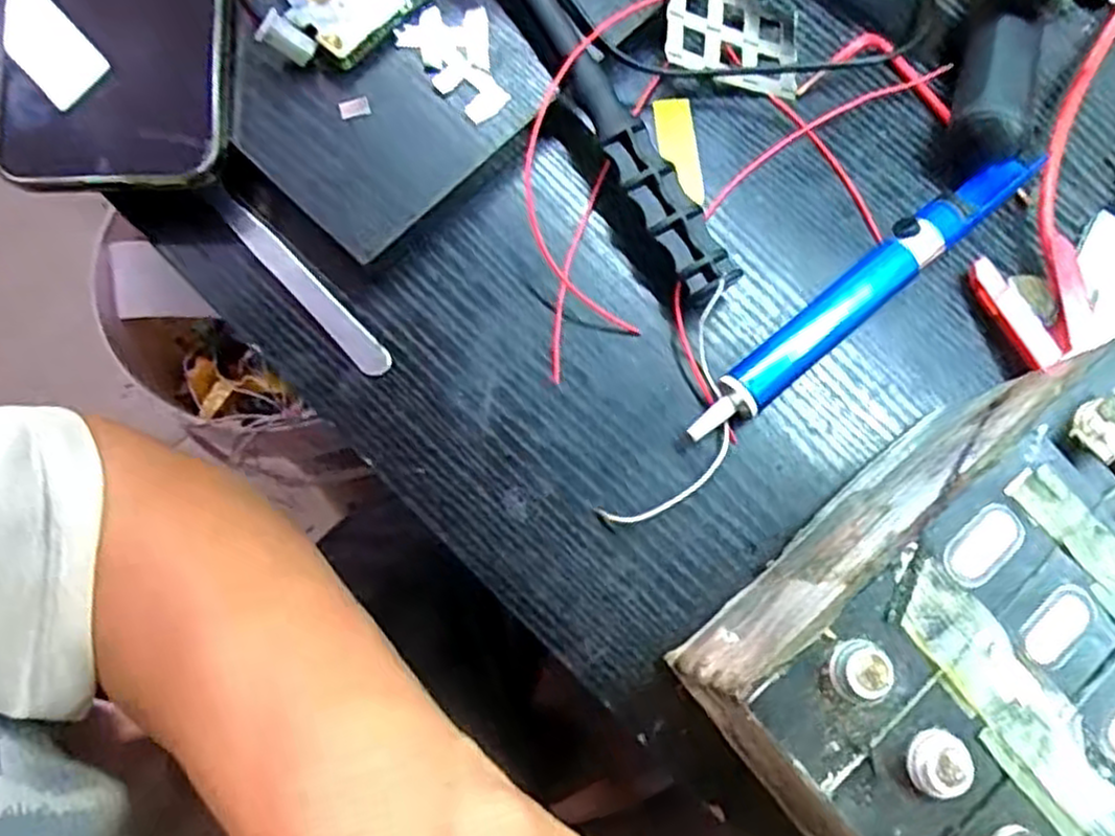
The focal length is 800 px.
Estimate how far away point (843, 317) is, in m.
0.311
